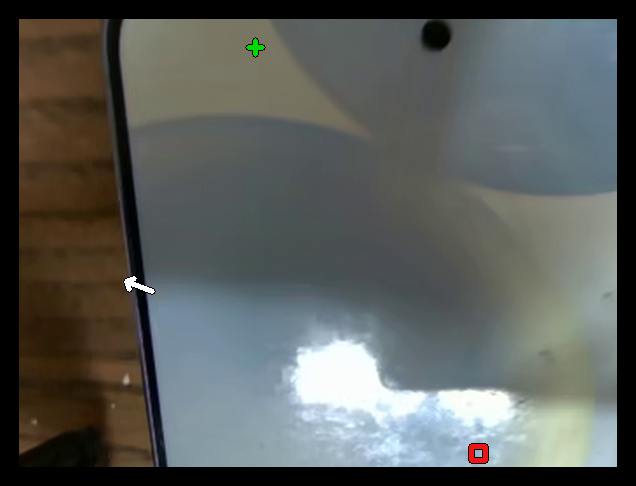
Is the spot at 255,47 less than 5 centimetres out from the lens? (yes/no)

No

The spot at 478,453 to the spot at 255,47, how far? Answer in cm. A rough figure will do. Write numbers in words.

Seven centimetres

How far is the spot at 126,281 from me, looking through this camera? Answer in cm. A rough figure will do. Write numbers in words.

Nine centimetres

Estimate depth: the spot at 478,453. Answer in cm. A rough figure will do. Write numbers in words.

Nine centimetres

